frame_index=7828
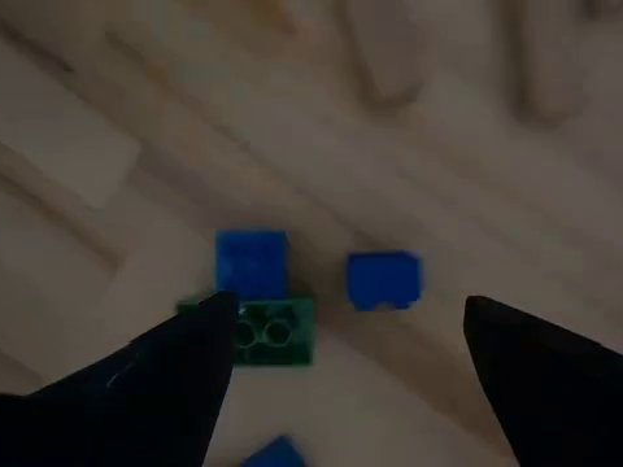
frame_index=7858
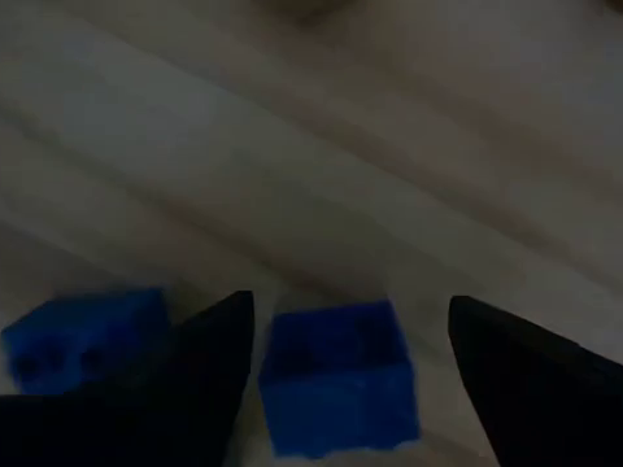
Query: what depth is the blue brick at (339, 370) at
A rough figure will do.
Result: Around 0.09 metres.
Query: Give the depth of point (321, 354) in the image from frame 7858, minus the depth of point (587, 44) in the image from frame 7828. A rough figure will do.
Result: -0.12 metres.
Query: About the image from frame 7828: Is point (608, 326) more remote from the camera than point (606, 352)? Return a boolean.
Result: True
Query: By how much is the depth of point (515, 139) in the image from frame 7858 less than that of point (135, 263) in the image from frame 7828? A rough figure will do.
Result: 0.12 metres.
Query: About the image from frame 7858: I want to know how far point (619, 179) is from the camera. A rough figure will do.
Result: Around 0.11 metres.
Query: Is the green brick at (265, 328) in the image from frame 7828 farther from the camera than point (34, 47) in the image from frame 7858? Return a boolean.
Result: True
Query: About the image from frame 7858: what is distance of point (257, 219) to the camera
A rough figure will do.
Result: Around 0.11 metres.
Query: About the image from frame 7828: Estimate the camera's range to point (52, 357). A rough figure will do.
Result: Around 0.23 metres.
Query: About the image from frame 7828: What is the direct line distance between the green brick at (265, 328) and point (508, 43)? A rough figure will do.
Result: Around 0.19 metres.
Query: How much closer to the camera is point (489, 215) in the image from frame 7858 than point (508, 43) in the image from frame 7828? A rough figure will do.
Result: 0.10 metres.
